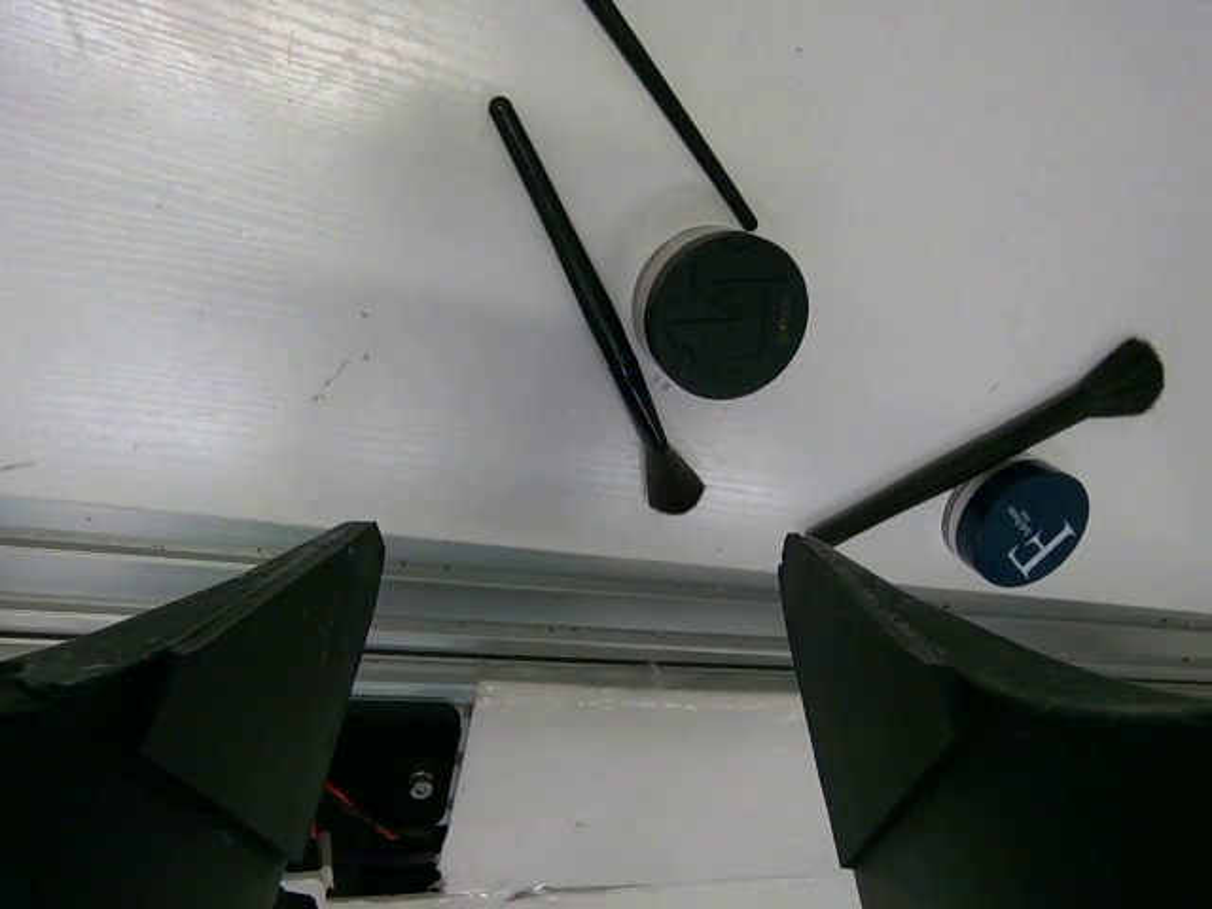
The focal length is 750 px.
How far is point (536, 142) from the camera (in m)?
0.258
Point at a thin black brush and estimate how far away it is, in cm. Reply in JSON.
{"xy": [675, 487], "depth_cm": 31.8}
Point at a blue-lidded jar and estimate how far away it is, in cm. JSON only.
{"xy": [1015, 521], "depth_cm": 35.0}
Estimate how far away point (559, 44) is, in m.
0.247
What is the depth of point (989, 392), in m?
0.346
